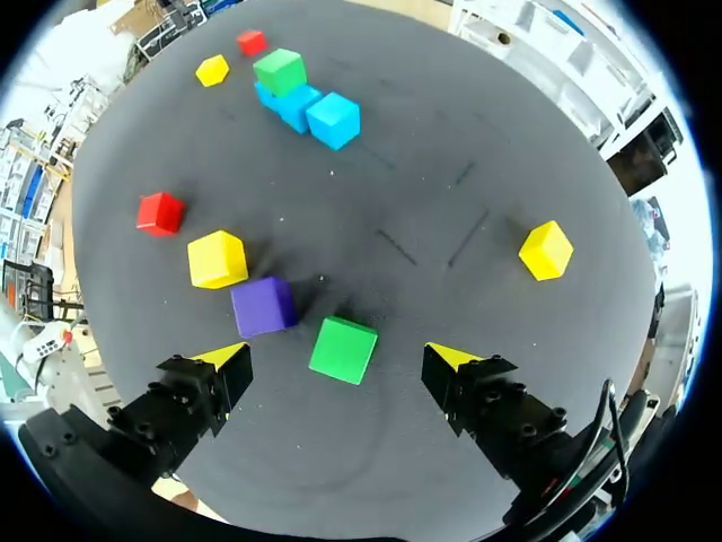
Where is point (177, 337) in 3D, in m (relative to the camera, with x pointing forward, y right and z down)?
(0.158, -0.142, 0.062)

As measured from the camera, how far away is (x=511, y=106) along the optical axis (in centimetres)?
17.3

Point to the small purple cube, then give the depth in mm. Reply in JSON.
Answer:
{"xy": [263, 306], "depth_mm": 126}

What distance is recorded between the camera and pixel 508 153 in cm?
16.3

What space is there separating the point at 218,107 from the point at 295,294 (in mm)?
231

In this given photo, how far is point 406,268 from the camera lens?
6.04 inches

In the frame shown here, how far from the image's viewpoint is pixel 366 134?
17.4 centimetres

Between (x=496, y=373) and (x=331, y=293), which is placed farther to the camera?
(x=331, y=293)

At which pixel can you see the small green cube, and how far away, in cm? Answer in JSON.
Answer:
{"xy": [343, 349], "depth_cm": 11.8}

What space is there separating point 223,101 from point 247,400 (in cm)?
30.3

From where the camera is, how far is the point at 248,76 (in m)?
0.21

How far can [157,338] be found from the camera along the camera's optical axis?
0.16m

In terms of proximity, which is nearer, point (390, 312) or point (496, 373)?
point (496, 373)

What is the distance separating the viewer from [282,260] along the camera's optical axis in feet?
0.53

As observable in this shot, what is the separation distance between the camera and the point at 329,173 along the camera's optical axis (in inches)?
6.70

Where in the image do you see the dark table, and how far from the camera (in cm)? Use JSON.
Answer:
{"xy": [452, 203], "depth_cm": 15.9}

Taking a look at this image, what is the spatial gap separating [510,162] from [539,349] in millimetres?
161

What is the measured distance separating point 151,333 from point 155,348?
0.01 metres

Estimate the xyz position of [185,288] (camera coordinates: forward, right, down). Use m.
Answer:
(0.164, -0.132, 0.021)

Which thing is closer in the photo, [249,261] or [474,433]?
[474,433]
